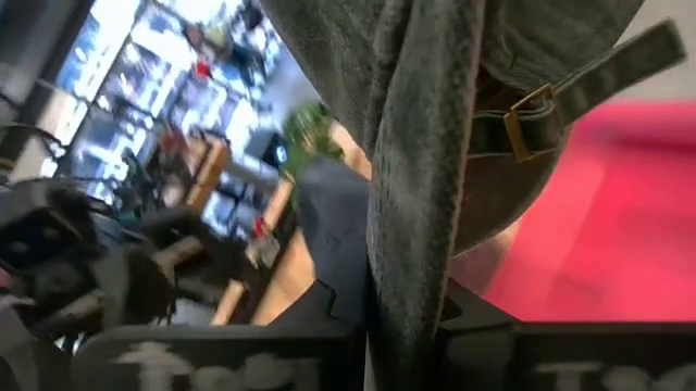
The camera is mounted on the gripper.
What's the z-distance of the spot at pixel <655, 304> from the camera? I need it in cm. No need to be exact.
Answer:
approximately 25 cm
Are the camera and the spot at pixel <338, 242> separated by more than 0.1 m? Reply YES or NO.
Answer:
YES
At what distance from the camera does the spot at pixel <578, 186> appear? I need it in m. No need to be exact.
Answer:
approximately 0.33 m
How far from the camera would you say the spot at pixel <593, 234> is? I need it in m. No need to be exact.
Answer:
approximately 0.30 m
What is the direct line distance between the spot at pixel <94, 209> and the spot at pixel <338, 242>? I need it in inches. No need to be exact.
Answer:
approximately 7 in
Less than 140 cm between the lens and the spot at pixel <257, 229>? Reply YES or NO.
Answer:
YES
